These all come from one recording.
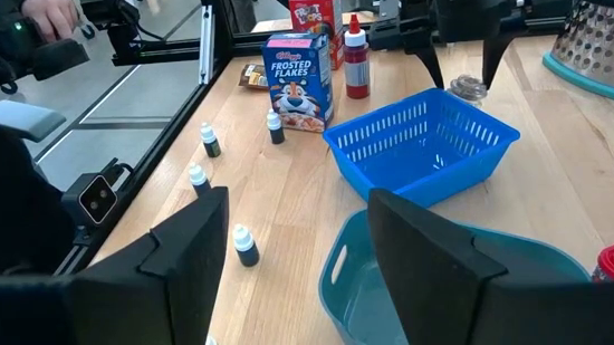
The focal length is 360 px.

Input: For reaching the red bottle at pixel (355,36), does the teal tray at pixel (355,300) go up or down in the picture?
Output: up
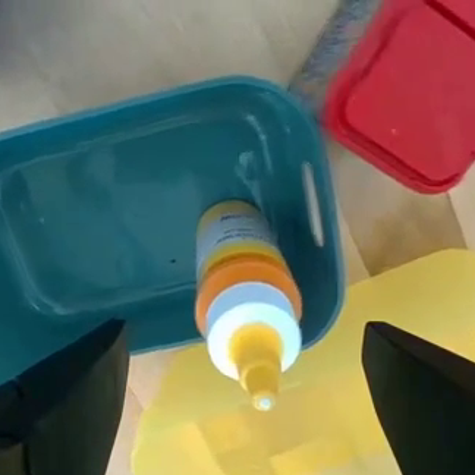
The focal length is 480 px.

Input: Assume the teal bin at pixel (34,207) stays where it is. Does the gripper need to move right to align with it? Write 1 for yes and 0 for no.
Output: 0
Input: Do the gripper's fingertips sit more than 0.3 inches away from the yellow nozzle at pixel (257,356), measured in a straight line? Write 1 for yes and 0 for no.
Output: 1
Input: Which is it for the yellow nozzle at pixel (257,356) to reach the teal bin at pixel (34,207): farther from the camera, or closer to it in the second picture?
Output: farther
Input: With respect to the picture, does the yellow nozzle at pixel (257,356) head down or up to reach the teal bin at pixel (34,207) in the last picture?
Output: up
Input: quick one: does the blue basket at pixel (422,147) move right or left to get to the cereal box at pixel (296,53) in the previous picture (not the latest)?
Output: left
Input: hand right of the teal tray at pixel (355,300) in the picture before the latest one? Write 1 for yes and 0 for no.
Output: 0
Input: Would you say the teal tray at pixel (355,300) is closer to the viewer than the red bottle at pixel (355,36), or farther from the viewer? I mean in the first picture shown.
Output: closer
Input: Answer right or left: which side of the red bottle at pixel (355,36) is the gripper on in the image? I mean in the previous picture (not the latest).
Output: left
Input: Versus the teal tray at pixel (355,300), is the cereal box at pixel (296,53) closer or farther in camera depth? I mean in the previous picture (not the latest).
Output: farther
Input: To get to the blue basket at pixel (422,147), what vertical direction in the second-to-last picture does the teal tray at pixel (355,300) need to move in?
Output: up
